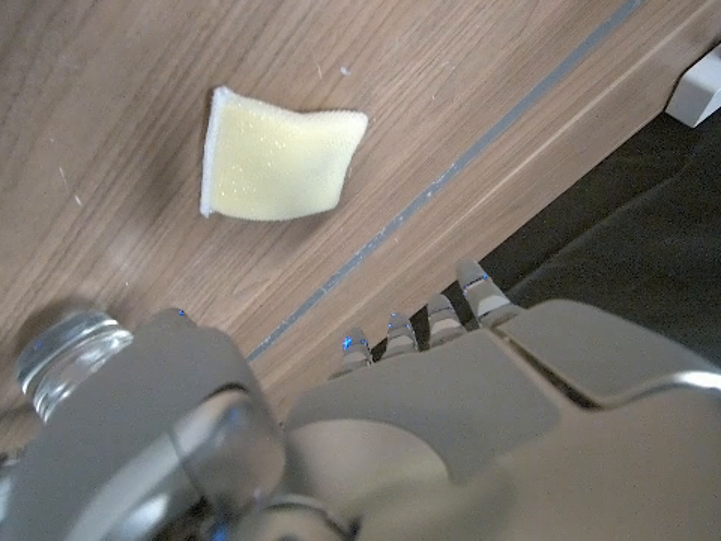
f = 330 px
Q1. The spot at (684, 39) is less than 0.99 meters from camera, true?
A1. Yes

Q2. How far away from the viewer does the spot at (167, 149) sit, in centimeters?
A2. 18.5 centimeters

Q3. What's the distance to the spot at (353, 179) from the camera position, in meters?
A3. 0.282 meters

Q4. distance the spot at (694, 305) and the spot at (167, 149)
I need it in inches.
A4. 22.3 inches

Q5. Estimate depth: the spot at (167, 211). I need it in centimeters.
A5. 21.1 centimeters

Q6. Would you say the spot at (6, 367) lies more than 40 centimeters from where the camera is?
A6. No

